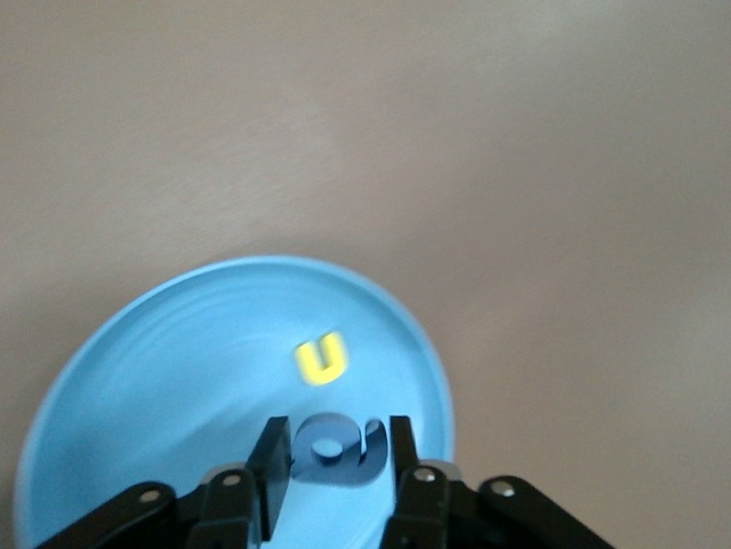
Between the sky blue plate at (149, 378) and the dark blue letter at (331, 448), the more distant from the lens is the sky blue plate.
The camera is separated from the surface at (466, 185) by 27.2 centimeters.
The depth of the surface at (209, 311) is 21.2 centimeters.
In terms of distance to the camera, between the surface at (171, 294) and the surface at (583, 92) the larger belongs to the surface at (583, 92).
